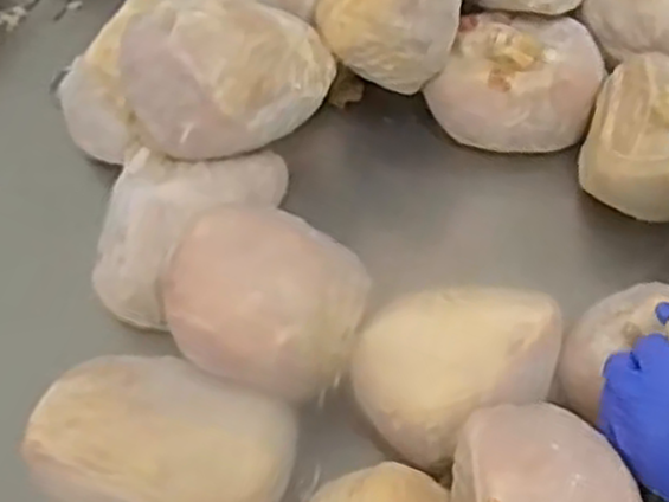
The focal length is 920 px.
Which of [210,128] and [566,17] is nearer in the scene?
[210,128]

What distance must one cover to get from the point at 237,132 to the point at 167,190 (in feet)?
0.200

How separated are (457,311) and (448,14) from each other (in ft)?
0.784

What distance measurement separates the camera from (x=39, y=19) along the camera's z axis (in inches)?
34.63

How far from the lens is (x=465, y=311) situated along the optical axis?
57.7 cm

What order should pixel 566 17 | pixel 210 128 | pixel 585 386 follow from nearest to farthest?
pixel 585 386, pixel 210 128, pixel 566 17

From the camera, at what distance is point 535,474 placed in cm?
46.8

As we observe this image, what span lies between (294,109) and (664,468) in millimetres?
352

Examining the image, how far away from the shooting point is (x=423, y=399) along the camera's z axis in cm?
56.5

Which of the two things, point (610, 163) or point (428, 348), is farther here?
point (610, 163)

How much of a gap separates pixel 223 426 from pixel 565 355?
21.4 cm

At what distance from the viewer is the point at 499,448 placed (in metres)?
0.482

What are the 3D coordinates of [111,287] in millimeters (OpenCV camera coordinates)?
(-148, 24, 674)

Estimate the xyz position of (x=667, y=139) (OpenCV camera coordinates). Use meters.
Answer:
(0.235, -0.079, 0.622)

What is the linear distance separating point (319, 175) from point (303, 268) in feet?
0.718

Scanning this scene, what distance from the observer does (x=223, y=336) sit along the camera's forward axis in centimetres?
55.8

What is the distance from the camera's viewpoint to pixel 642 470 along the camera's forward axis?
46.9 centimetres

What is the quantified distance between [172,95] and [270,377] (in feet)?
0.656

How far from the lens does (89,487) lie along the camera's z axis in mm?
545

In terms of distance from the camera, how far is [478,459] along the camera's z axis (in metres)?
0.478

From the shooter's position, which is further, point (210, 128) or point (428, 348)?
point (210, 128)

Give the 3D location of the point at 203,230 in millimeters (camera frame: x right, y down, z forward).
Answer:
(-77, -13, 585)

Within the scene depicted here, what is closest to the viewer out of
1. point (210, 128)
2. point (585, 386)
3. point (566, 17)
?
point (585, 386)
